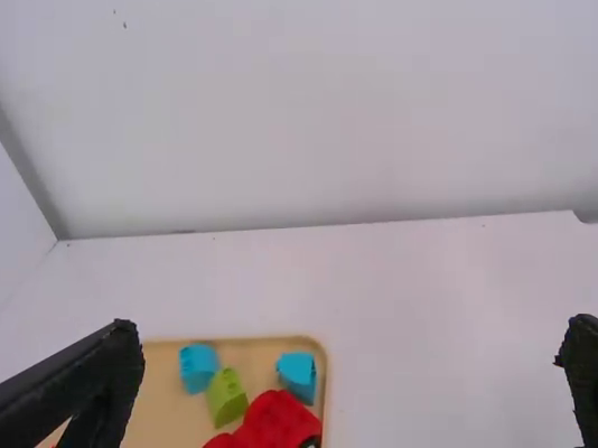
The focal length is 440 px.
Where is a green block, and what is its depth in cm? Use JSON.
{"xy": [227, 397], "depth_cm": 36.3}
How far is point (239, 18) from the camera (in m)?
0.484
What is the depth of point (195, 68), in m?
0.514
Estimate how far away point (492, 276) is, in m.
0.495
